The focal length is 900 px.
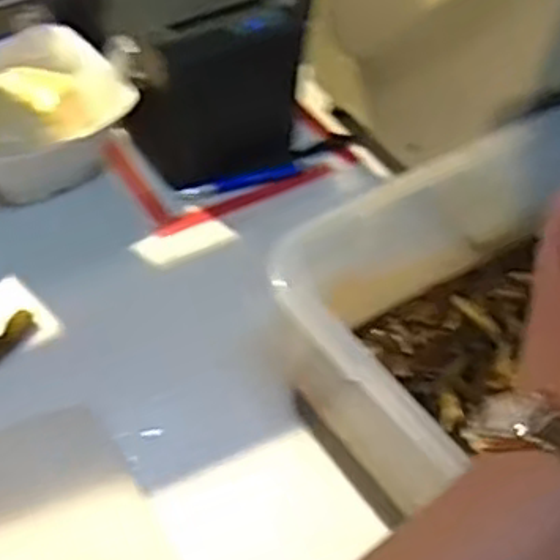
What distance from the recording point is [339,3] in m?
0.74

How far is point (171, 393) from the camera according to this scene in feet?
2.07

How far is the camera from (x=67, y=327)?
653mm

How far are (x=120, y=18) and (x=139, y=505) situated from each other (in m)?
0.43

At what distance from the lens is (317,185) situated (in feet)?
2.54

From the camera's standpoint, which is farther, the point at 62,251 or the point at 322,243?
the point at 62,251

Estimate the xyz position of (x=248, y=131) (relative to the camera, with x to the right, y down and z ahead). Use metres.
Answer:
(-0.027, -0.122, 0.765)

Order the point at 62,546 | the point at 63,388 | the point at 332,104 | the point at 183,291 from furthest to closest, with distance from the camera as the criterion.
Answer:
the point at 332,104, the point at 183,291, the point at 63,388, the point at 62,546

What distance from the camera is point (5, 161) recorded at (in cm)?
68.5

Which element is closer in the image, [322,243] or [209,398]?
[322,243]

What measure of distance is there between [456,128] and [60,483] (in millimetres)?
374

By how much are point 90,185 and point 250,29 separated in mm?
184

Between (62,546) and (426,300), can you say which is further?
(426,300)

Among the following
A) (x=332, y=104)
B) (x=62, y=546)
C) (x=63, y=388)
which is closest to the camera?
(x=62, y=546)

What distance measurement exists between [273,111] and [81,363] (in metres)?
0.28

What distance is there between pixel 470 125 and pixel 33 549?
1.357ft

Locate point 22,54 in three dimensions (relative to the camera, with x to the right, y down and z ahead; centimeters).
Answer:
(-21.6, -18.9, 75.5)

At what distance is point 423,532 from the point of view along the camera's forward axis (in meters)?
0.32

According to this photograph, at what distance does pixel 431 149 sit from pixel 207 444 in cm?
28.2

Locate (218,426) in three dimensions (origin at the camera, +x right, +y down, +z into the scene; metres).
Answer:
(-0.043, 0.104, 0.629)

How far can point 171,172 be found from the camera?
75.8 cm

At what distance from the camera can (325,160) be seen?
0.80 metres

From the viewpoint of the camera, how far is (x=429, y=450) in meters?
0.45
